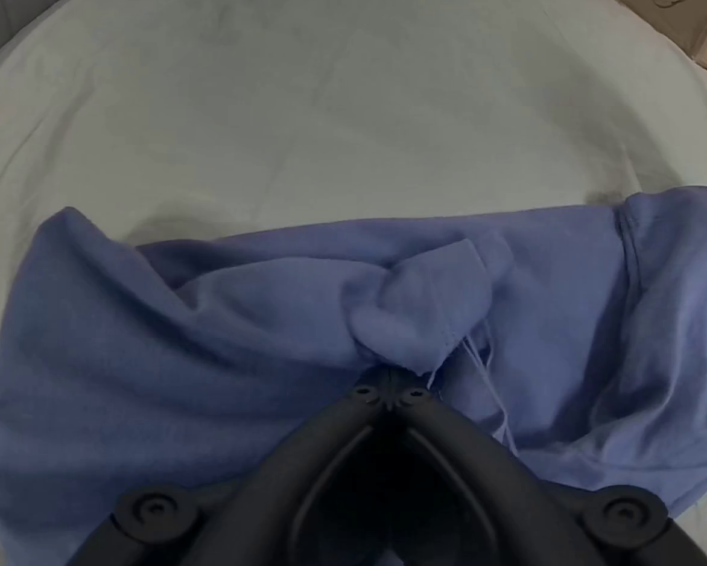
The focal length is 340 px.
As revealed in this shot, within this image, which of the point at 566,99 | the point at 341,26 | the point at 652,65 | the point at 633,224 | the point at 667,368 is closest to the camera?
the point at 667,368

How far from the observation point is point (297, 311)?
11.8cm

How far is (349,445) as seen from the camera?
0.077 meters

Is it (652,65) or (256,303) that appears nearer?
(256,303)

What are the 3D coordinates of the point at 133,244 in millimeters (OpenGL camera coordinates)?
(-108, 14, -147)

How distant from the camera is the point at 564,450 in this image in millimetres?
103

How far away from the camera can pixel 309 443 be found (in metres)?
0.075

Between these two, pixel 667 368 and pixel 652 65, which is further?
pixel 652 65

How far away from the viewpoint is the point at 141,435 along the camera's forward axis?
4.19 inches

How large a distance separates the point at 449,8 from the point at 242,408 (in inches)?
15.28

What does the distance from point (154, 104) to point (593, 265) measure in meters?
0.285

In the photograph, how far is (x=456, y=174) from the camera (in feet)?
0.549

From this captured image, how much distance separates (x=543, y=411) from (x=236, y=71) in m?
0.272

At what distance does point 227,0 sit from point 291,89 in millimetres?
223

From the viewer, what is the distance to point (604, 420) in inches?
4.32

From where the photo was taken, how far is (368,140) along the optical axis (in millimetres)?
176

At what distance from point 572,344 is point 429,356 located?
0.066 metres

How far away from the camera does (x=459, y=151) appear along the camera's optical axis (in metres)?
0.174

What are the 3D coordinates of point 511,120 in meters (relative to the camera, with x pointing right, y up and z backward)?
(0.102, 0.104, -0.188)

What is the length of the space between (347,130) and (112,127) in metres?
0.166

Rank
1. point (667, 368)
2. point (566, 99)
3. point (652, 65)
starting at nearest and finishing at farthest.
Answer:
point (667, 368) < point (566, 99) < point (652, 65)

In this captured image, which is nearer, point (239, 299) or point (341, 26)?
point (239, 299)

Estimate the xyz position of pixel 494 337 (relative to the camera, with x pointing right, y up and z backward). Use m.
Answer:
(0.053, -0.022, -0.123)
